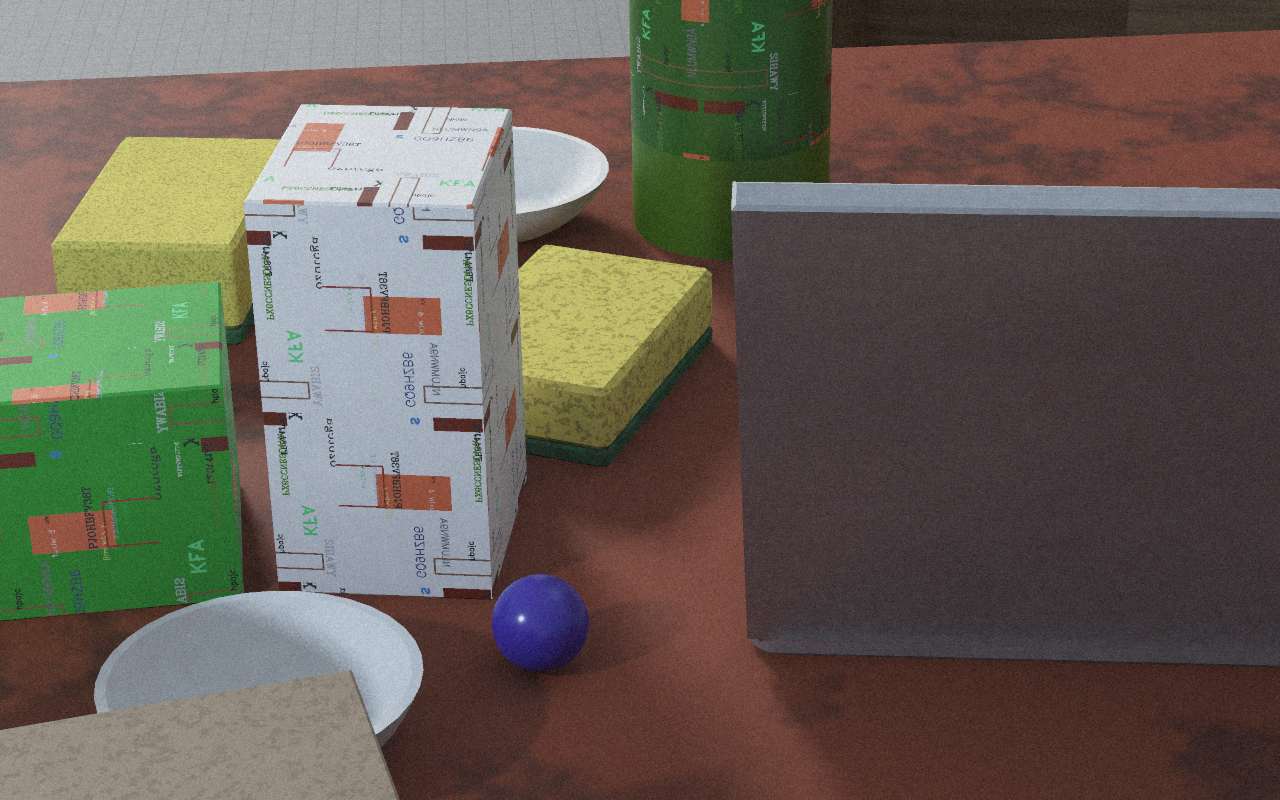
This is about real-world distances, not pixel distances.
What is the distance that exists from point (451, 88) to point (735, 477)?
37.1 centimetres

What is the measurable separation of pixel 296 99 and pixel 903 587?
1.707 ft

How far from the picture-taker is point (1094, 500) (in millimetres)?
694

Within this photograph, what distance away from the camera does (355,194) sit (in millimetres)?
754

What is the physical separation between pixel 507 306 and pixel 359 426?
6.4cm

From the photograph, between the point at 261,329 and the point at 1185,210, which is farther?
the point at 261,329

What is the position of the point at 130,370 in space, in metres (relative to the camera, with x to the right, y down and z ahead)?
(-0.148, -0.009, 0.782)

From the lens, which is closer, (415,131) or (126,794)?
(126,794)

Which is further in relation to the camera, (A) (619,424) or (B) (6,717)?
(A) (619,424)

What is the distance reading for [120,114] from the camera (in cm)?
116.1

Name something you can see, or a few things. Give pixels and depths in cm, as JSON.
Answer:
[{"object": "box", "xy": [390, 348], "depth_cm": 76.8}, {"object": "sponge", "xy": [167, 221], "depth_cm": 96.2}]

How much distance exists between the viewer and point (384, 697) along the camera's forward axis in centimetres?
73.6

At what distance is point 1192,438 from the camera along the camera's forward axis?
26.23 inches

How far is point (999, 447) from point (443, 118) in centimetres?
21.9

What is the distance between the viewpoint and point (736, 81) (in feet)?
3.231

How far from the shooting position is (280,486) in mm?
793

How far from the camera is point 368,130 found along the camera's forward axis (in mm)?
796

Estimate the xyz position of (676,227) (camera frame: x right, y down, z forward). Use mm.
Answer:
(14, -65, 1019)
